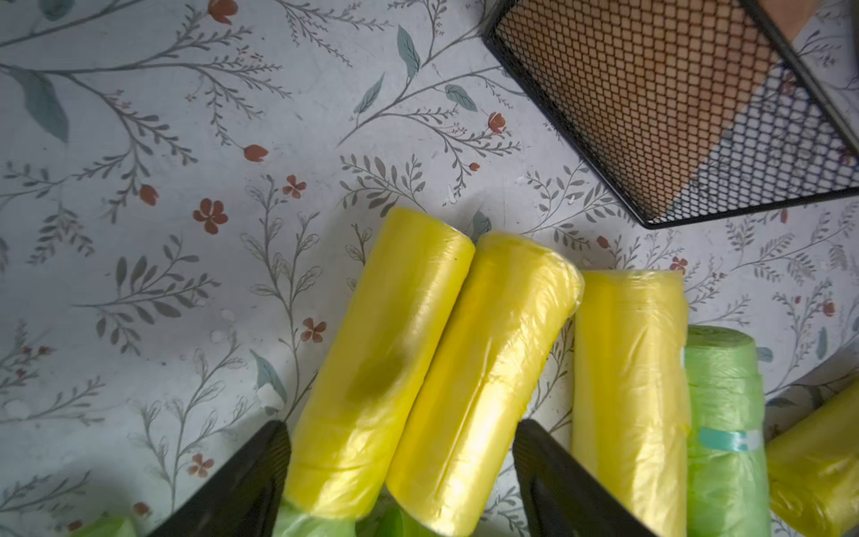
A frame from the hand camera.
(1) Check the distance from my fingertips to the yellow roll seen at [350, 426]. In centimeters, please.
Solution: 4.5 centimeters.
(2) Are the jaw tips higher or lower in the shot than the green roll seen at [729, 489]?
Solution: Higher.
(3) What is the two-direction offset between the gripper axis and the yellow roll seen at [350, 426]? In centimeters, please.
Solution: 2.5 centimeters to the left, 2.8 centimeters down.
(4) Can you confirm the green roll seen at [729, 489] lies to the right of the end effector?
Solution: yes
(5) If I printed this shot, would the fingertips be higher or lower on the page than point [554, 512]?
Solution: Higher.
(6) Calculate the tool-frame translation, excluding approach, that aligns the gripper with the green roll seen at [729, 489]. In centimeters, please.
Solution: 17.0 centimeters to the right, 8.2 centimeters down.
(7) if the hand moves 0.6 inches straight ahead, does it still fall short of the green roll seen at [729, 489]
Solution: yes
